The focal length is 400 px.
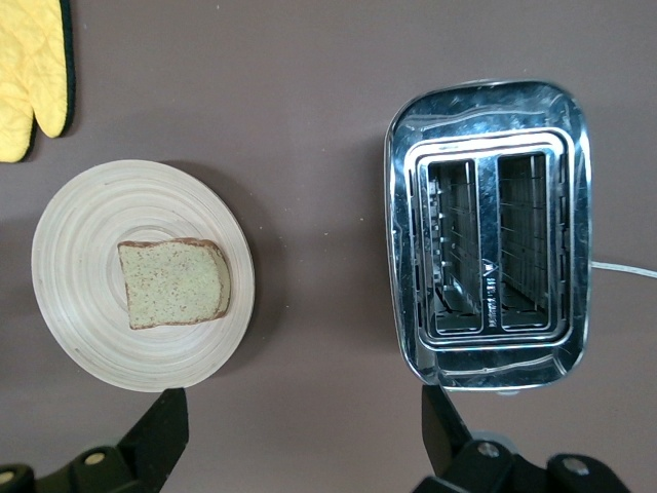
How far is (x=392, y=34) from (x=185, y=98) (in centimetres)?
26.8

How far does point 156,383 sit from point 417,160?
1.464 ft

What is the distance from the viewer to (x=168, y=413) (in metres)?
0.133

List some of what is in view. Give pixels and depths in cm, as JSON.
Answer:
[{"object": "chrome two-slot toaster", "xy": [488, 237], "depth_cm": 31.2}, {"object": "plate", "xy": [103, 205], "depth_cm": 51.0}]

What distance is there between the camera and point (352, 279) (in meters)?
0.514

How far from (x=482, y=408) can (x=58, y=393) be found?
61.5cm

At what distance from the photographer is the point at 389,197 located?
1.044 feet

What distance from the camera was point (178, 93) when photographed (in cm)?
50.4

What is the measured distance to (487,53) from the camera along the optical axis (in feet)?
1.495

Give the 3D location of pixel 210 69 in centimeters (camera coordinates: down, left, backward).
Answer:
(-22.4, 15.0, -49.4)

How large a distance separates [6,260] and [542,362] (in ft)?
2.271

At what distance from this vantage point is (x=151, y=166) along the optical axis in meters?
0.487

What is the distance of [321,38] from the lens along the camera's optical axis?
1.554ft

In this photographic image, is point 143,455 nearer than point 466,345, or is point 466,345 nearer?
point 143,455

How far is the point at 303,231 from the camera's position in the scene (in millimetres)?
512

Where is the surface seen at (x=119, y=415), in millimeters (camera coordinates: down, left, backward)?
(249, 314, -586)

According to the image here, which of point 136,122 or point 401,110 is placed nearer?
point 401,110

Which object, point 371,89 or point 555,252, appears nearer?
point 555,252
